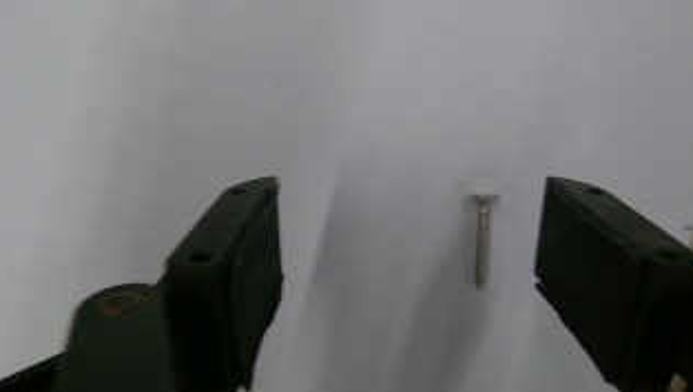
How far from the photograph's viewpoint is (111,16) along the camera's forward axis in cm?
13.1

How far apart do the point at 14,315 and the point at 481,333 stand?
0.122 metres

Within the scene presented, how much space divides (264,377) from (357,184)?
5.6 cm

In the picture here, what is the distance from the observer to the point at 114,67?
0.428 ft

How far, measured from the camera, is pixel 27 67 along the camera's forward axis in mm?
131

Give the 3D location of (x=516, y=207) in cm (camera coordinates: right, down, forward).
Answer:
(4.6, 0.3, 12.5)

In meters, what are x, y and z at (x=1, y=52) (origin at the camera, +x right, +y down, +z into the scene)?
(-0.089, -0.037, 0.132)

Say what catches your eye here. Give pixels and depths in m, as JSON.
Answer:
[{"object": "screw", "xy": [481, 240], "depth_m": 0.125}]

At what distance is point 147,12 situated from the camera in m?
0.131

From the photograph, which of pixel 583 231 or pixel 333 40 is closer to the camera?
pixel 583 231

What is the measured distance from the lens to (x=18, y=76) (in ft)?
0.430

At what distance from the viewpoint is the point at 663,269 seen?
0.068 m

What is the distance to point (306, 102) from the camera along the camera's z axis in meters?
0.128

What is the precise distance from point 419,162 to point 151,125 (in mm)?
71

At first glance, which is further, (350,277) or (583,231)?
(350,277)

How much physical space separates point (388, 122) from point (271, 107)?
0.031 meters

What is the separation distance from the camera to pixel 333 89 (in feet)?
0.421
